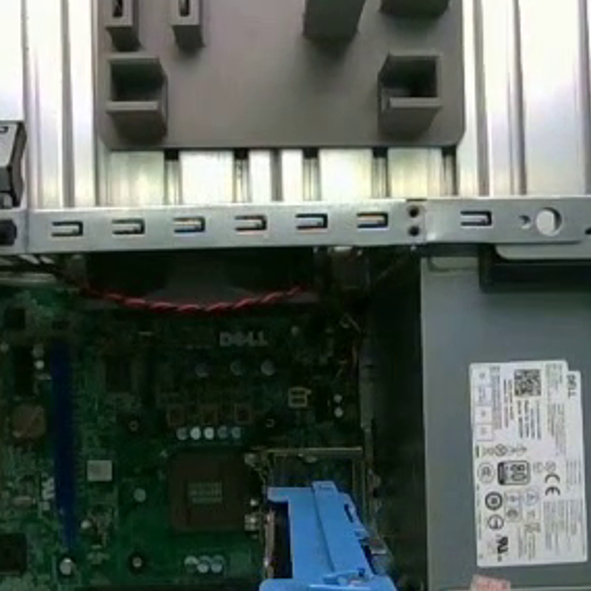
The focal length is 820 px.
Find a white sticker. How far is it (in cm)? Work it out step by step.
Pixel: (529, 469)
Edge pixels: (525, 361), (532, 564)
Span in pixels = sqrt((532 - 525)^2 + (564 - 361)^2) = 203 px
Actual span ≈ 7.7 cm
Distance = focal length * actual span / span in pixels = 820 * 7.7 / 203 = 31.1 cm
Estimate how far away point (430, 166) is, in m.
0.473
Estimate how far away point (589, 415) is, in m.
0.312
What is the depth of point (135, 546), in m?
0.450
